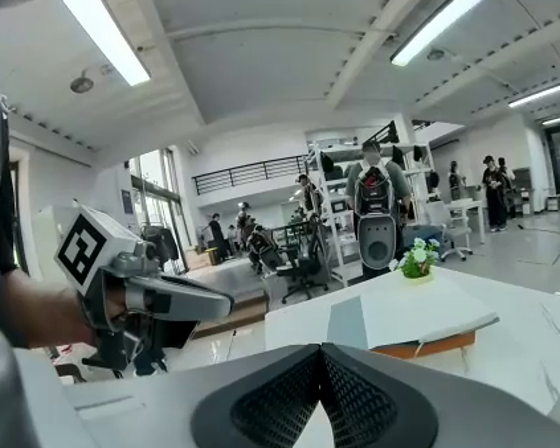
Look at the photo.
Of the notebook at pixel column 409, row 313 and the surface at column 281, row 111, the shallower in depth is the notebook at pixel column 409, row 313.
